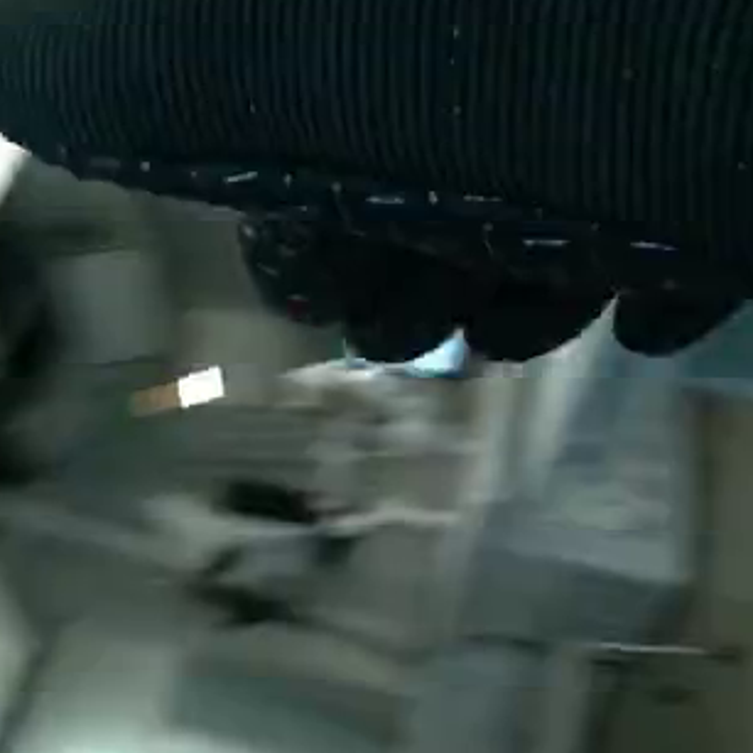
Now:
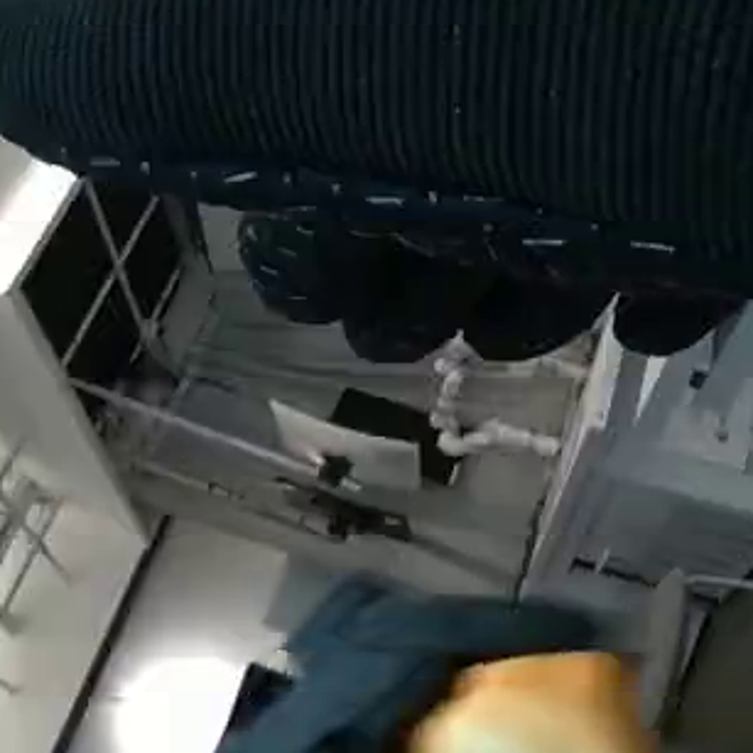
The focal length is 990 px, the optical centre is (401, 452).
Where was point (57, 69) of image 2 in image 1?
on the gripper
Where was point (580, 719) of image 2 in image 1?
moved
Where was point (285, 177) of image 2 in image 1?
on the gripper
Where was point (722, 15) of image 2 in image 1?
on the gripper
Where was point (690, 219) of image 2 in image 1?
on the gripper
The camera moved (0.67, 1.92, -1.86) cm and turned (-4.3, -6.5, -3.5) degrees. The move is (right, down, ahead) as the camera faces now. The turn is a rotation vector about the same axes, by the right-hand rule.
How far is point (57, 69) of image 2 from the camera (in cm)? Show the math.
In image 1: it moves with the camera, so can't triangulate
Estimated depth ≈ 8.2 cm
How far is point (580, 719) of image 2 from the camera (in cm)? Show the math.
In image 1: it moved, so can't triangulate
Estimated depth ≈ 17.4 cm
